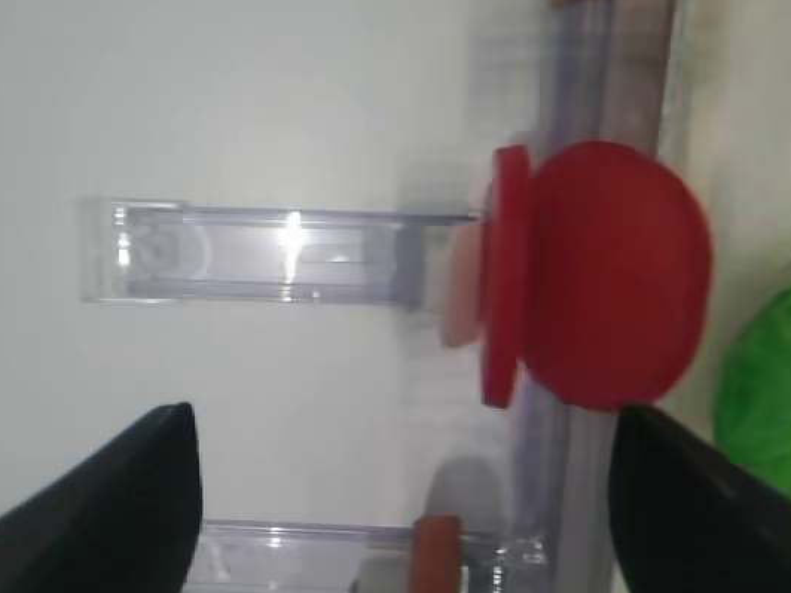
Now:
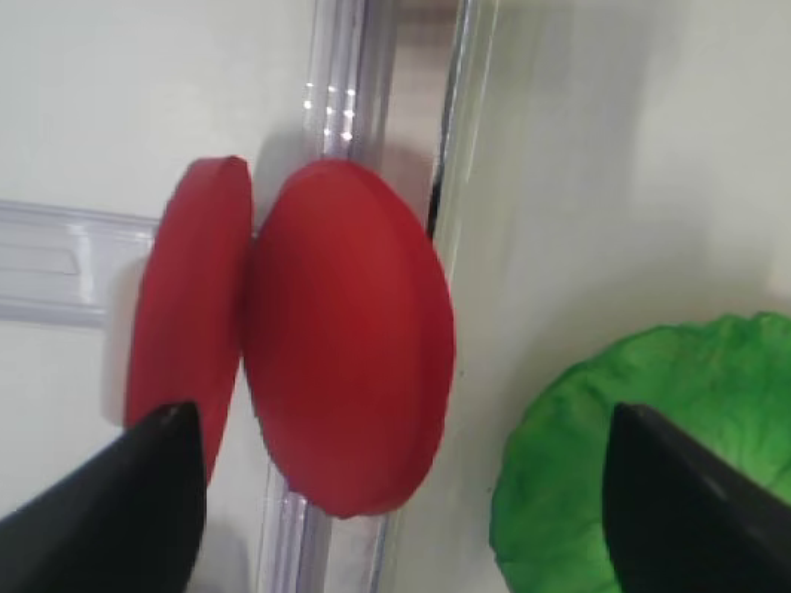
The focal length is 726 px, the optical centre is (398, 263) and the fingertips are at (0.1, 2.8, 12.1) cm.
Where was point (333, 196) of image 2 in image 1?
[599, 167]
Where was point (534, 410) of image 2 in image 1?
[747, 334]
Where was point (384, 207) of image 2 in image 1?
[651, 170]
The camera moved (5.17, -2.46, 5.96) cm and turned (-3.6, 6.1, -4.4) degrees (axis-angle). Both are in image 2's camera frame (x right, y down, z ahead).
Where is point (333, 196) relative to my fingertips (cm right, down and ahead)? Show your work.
In image 1: (599, 167)
Lens distortion: small
With the camera's turn undone = (599, 167) rotated by (3.6, -6.1, 4.4) degrees = (528, 136)
Shift in x = 528 - 333 = 195 px
Pixels from centre = 528 - 398 = 130 px
Depth = (focal length * move right - pixels from centre * move ahead) / shift = (726 * 5.17 - 130 * 5.96) / 195 = (3753.42 - 774.8) / 195 = 2978.62 / 195 = 15.3 cm
Right of the camera = (x - centre x) * depth / focal length = (333 - 398) * 15.3 / 726 = -1.4 cm
Down from the camera = (y - centre y) * depth / focal length = (196 - 263) * 15.3 / 726 = -1.4 cm
From the fingertips = (right, down, depth) - fingertips = (-1.4, -1.4, 15.3) - (0.1, 2.8, 12.1) = (-1.5, -4.2, 3.2) cm
Would the fingertips close on that exact spot? no
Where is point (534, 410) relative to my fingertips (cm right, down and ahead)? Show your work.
In image 1: (747, 334)
Lens distortion: small
With the camera's turn undone = (747, 334) rotated by (3.6, -6.1, 4.4) degrees = (650, 308)
Shift in x = 650 - 534 = 116 px
Pixels from centre = 650 - 398 = 252 px
Depth = (focal length * move right - pixels from centre * move ahead) / shift = (726 * 5.17 - 252 * 5.96) / 116 = (3753.42 - 1501.92) / 116 = 2251.5 / 116 = 19.4 cm
Right of the camera = (x - centre x) * depth / focal length = (534 - 398) * 19.4 / 726 = 3.6 cm
Down from the camera = (y - centre y) * depth / focal length = (410 - 263) * 19.4 / 726 = 3.9 cm
From the fingertips = (right, down, depth) - fingertips = (3.6, 3.9, 19.4) - (0.1, 2.8, 12.1) = (3.5, 1.1, 7.3) cm
Would the fingertips close on that exact spot? no
